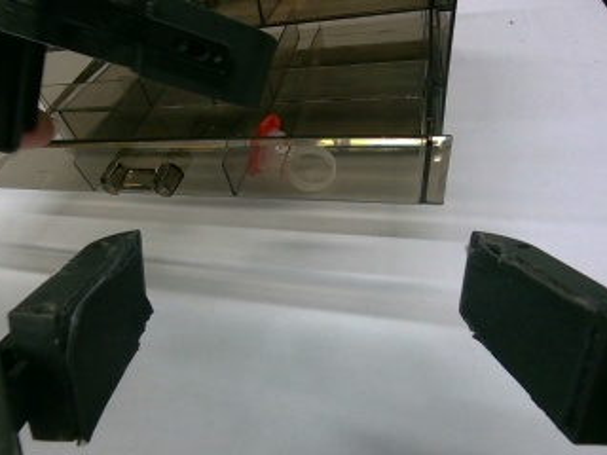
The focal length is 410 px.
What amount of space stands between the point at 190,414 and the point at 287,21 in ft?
0.542

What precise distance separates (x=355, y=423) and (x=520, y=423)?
1.89 inches

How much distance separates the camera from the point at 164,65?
10.5 cm

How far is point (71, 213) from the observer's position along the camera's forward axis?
23.0 cm

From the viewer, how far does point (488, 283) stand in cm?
9.0

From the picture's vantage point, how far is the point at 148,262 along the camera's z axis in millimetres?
194

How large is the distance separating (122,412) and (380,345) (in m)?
0.095

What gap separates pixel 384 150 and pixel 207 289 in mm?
94

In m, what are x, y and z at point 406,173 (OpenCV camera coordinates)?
(0.034, -0.018, 0.140)

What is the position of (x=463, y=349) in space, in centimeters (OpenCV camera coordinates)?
(5.4, 4.2, 14.5)

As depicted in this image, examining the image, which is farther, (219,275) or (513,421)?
(219,275)

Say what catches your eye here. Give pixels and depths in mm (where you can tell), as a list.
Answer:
- white ring [312, 165]
- toy [266, 143]: 140 mm

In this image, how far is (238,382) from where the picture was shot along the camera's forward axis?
14.6 cm

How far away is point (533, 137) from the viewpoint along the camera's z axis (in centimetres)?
22.1

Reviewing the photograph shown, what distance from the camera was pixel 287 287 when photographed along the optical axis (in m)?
0.173

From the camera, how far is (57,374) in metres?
0.061

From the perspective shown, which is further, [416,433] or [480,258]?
[416,433]
